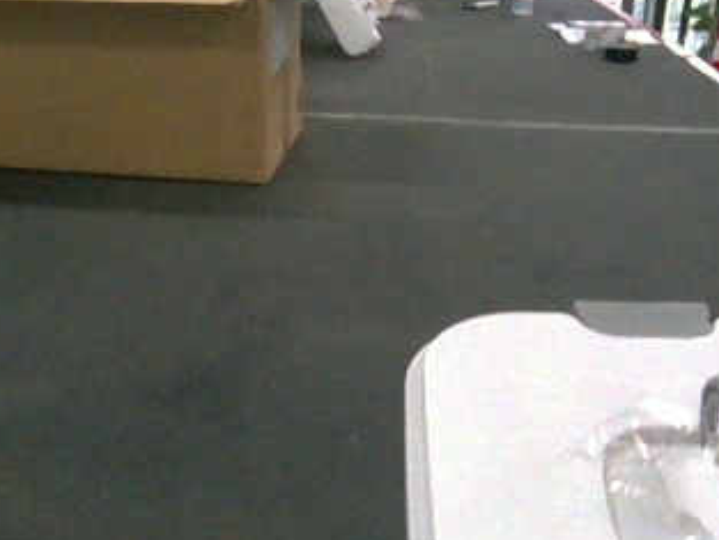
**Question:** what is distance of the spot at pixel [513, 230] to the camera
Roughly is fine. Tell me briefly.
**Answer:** About 1061 mm.

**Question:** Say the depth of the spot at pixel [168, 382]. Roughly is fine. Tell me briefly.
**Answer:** About 735 mm from the camera.

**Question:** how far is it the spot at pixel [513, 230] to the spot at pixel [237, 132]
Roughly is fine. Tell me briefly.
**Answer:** About 360 mm apart.

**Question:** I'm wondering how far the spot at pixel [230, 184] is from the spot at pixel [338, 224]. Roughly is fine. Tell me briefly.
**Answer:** ~193 mm

